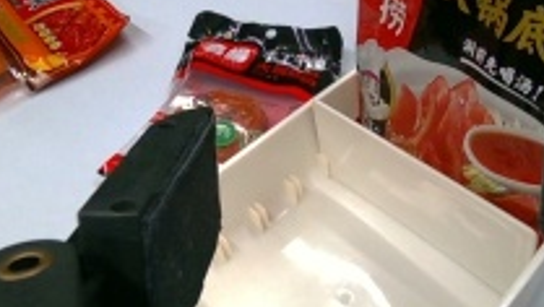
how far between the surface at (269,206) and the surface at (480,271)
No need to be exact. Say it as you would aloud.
eleven centimetres

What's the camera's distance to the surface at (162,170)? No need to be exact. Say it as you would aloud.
eight centimetres

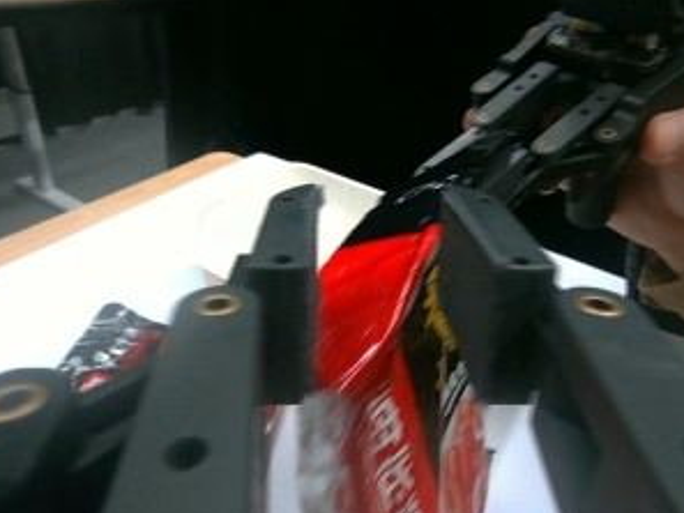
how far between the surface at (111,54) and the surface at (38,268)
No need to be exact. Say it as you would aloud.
two hundred thirty-five centimetres

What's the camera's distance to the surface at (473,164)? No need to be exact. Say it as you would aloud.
nineteen centimetres

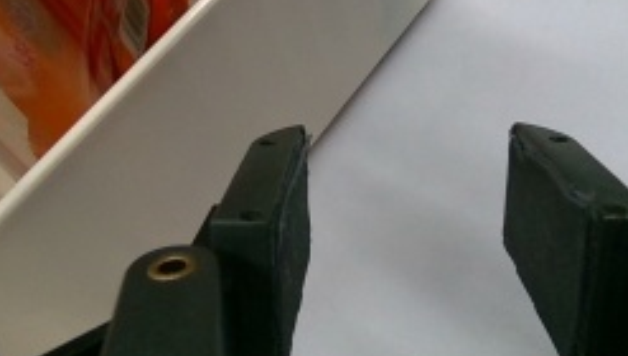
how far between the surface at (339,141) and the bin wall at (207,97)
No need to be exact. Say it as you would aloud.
eight centimetres

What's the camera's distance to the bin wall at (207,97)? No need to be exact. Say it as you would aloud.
fourteen centimetres

